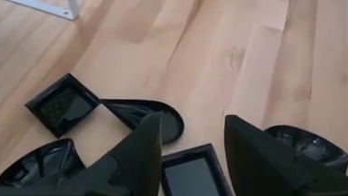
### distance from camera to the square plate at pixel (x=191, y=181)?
30.4 cm

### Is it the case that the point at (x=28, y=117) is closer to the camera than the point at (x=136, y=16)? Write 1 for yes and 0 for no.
1

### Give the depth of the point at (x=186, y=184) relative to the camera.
30.2 cm

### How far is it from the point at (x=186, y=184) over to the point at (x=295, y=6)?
34.9 cm

